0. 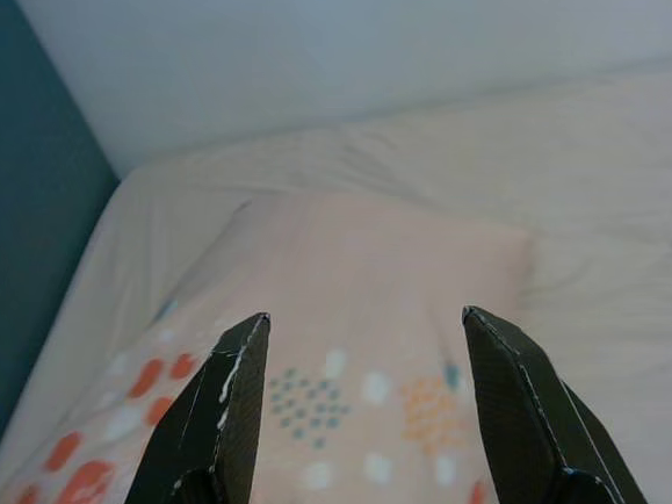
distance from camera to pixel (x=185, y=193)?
0.813 meters
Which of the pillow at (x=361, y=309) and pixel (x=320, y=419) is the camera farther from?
The pillow at (x=361, y=309)
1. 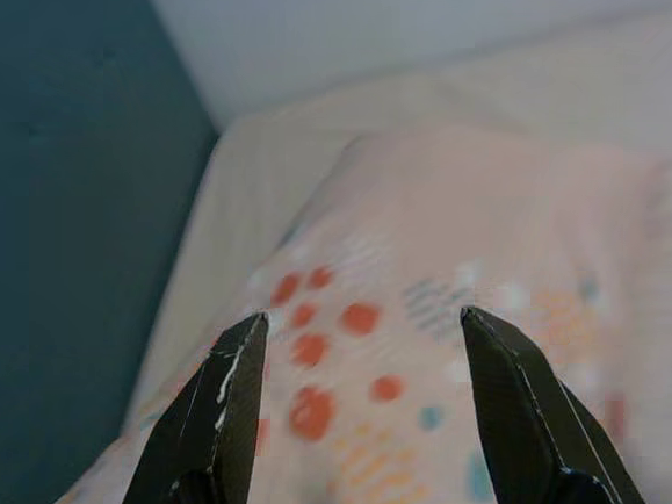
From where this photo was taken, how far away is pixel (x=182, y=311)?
0.623 meters
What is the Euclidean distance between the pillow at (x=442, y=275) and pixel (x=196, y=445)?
0.309 meters
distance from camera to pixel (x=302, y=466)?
0.292 meters
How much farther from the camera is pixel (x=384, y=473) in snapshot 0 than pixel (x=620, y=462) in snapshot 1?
0.242 meters
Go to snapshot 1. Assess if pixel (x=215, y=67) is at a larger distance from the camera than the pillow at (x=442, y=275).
Yes
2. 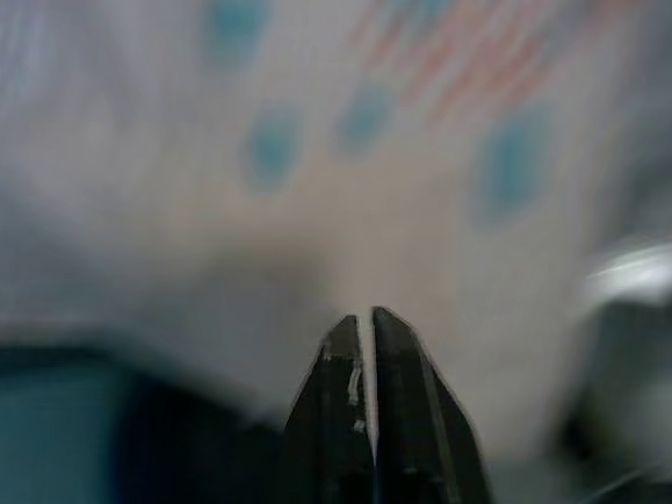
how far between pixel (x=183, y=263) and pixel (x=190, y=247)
0.007 meters
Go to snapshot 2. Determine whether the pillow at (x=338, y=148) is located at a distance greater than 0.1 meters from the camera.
Yes
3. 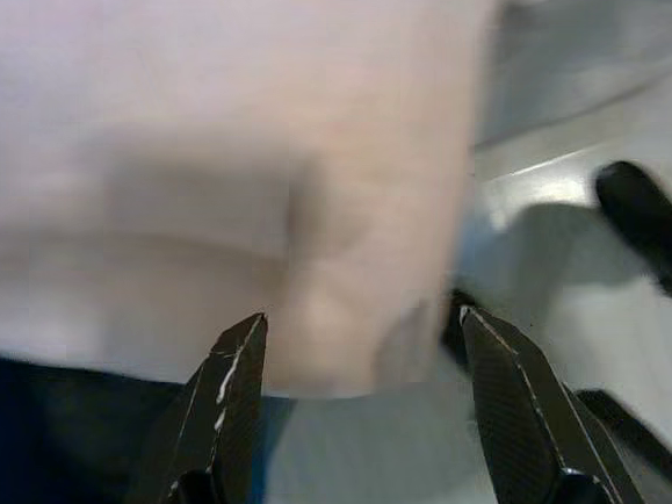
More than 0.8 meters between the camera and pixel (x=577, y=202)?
No
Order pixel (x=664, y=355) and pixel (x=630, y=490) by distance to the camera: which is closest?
Pixel (x=630, y=490)
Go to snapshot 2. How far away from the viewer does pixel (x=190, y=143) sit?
0.173 meters
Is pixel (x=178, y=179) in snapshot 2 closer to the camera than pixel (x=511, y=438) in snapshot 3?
No
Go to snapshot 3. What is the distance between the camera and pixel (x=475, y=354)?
0.108 meters
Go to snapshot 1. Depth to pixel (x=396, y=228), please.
0.409 meters
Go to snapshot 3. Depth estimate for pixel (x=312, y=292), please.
0.124 meters
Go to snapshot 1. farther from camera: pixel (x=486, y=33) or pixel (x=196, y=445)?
Pixel (x=486, y=33)
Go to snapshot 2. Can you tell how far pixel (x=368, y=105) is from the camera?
0.163 meters
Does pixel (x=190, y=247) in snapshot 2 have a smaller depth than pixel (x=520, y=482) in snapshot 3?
No
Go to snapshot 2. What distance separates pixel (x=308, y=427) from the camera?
0.074 meters
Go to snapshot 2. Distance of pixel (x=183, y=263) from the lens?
0.177 meters
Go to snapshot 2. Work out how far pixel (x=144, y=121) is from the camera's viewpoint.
0.177 meters
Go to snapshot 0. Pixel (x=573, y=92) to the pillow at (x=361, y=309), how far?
0.712 meters
